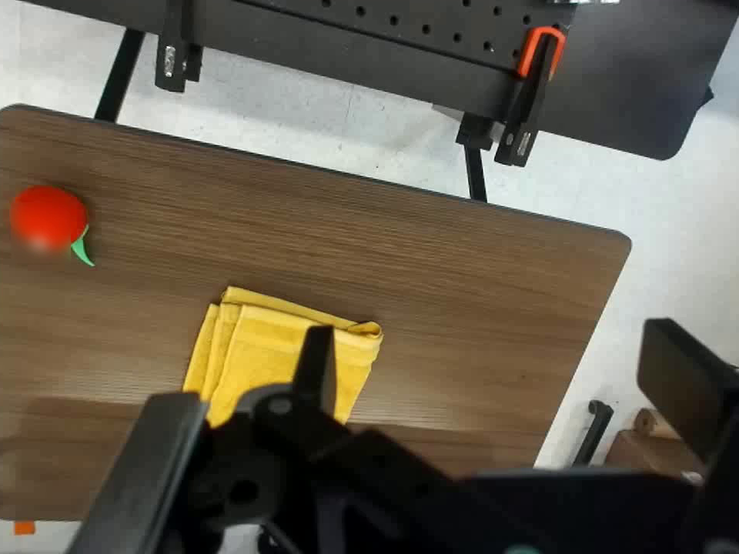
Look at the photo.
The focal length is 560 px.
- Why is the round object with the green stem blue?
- It's red, not blue.
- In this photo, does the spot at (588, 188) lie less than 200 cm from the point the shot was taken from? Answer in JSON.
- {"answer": true}
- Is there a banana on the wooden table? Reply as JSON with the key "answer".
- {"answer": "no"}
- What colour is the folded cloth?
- Yellow
